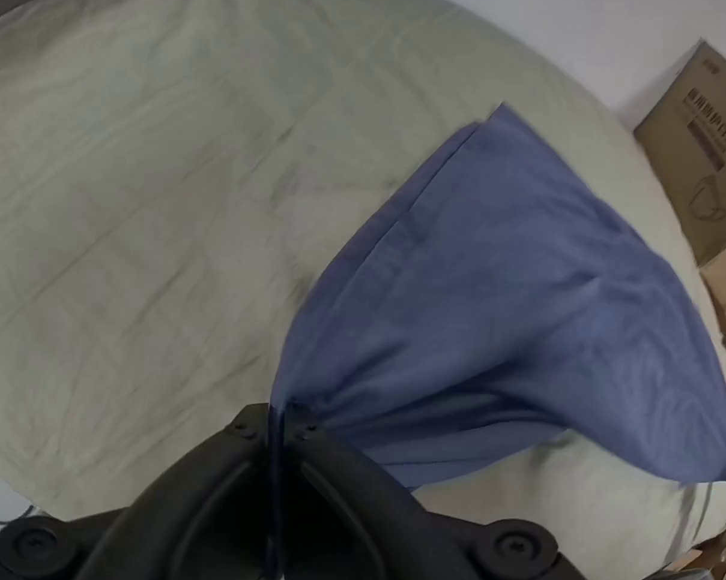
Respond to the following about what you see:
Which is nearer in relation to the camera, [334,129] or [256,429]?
[256,429]

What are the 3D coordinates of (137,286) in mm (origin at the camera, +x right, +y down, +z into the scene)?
(-111, 0, 144)

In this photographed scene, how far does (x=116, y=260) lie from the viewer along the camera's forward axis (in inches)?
5.67

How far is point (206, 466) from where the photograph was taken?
0.068 metres

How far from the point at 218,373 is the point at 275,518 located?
8.0cm

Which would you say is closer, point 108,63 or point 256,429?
point 256,429

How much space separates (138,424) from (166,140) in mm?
181

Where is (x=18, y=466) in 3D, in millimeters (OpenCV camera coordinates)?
(-145, 88, 84)

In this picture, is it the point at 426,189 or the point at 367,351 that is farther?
the point at 426,189

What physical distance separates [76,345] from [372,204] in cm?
19.4

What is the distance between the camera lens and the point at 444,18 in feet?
1.876

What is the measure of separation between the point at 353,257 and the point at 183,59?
24.5 centimetres

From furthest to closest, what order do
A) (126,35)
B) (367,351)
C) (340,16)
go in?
(340,16) > (126,35) > (367,351)

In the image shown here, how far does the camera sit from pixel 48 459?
93 mm

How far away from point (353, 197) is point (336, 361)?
111 millimetres

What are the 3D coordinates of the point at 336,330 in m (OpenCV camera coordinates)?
(-0.013, 0.021, 0.176)

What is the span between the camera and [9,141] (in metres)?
0.136

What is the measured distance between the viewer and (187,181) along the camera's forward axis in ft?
0.593

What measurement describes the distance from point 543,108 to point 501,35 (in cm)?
42.3

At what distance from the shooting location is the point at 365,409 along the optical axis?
0.167m

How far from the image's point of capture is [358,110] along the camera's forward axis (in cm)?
27.2

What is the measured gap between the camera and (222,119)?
214mm

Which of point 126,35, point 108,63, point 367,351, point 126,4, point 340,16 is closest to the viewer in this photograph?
point 367,351
